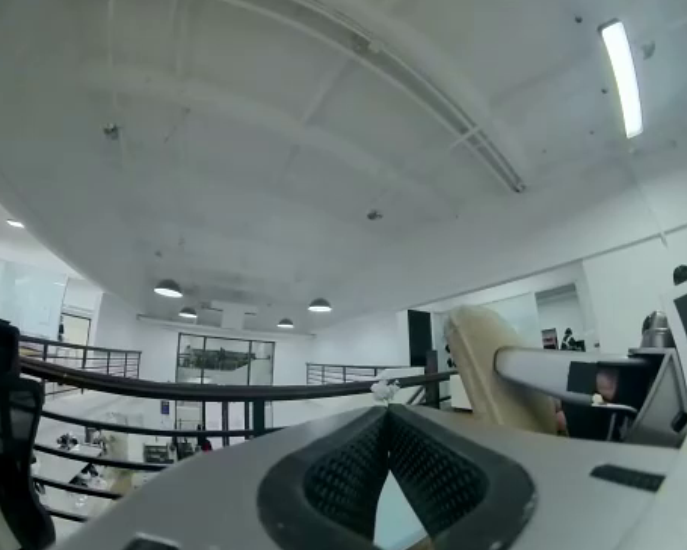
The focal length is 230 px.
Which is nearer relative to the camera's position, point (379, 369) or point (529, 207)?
point (529, 207)

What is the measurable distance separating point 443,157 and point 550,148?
1437 mm

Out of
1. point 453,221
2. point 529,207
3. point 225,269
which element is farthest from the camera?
point 225,269

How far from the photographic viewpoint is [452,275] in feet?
11.394

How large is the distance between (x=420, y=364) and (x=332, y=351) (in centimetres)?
298.8

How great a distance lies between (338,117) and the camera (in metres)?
2.316

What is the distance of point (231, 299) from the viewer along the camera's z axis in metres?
6.685

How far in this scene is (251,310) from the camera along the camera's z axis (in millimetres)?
6757

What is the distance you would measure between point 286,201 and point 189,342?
5.836 metres

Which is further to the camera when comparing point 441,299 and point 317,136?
point 441,299

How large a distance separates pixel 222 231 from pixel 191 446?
6.794m

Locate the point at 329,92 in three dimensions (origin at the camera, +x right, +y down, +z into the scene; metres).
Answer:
(-0.198, -1.880, 2.051)

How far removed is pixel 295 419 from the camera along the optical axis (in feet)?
19.637

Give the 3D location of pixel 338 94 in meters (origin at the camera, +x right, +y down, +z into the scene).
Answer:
(-0.104, -1.874, 2.061)

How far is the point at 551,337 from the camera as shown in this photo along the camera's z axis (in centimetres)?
475.3

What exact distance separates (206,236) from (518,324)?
6.758 metres

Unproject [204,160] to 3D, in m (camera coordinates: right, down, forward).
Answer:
(-1.945, -1.566, 2.833)

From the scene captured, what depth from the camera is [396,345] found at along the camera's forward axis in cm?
509.6

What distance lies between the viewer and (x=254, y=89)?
200.7cm

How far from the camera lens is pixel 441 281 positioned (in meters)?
3.632

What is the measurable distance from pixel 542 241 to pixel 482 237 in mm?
923

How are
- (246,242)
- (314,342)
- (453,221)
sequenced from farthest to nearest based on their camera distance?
(314,342) > (246,242) > (453,221)

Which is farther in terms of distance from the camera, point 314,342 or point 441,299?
point 314,342
